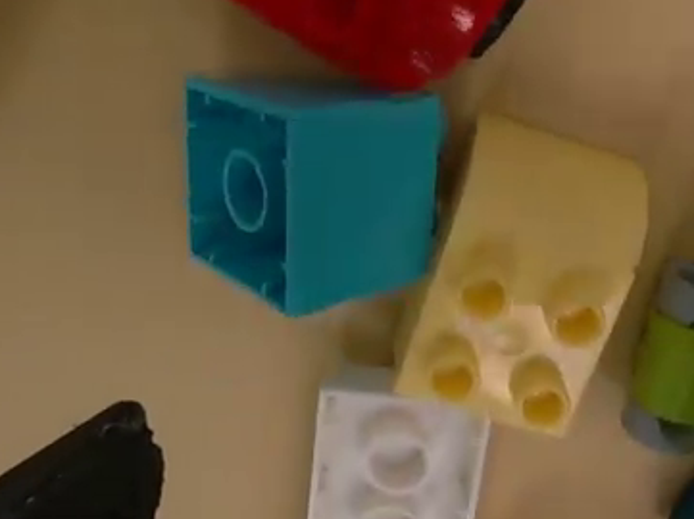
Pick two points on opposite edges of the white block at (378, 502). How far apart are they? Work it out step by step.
True size ≈ 3.3 cm
Edges: (310, 496), (473, 512)
Size in the image = sqrt((473 - 310)^2 + (512 - 496)^2) = 164 px
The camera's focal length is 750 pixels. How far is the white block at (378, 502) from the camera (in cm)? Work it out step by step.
Depth = focal length * true size / size in the image = 750 * 3.3 / 164 = 15.1 cm
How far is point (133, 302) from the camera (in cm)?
14.8
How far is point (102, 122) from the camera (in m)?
0.137
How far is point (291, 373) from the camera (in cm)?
15.3
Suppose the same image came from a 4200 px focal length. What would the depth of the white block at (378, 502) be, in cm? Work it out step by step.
Depth = focal length * true size / size in the image = 4200 * 3.3 / 164 = 84.5 cm
